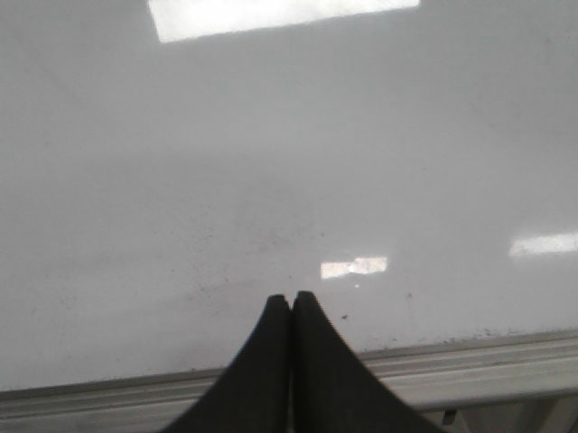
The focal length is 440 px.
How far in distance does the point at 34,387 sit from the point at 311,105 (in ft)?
0.449

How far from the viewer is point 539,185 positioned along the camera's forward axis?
160mm

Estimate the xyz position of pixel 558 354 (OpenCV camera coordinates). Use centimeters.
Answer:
(8.8, 4.9, 14.8)

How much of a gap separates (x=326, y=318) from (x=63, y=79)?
0.130 meters

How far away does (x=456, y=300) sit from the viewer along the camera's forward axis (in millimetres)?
155

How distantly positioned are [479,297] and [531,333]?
0.81 inches

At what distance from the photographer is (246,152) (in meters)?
0.160

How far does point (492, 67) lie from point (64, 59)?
0.511 ft

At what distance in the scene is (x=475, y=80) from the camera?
0.163 meters

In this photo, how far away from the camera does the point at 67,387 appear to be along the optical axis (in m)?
0.151

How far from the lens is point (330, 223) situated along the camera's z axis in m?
0.158

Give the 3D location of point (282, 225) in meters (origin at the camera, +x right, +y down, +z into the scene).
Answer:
(-0.004, 0.007, 0.158)

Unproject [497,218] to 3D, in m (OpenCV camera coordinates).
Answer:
(0.073, 0.004, 0.159)

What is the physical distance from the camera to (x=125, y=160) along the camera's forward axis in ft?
0.520

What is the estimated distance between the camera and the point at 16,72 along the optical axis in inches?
6.31

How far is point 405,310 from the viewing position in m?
0.155

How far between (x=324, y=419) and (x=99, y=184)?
126mm

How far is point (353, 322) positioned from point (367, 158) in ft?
0.192
